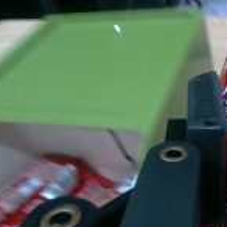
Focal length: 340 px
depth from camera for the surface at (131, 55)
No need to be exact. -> 0.22 metres.
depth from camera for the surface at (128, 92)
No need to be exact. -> 0.19 metres.
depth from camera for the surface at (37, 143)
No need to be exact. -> 0.28 metres.
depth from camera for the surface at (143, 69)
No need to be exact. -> 0.20 metres.
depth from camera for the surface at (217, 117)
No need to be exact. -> 0.08 metres.
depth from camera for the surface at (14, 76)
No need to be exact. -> 0.24 metres.
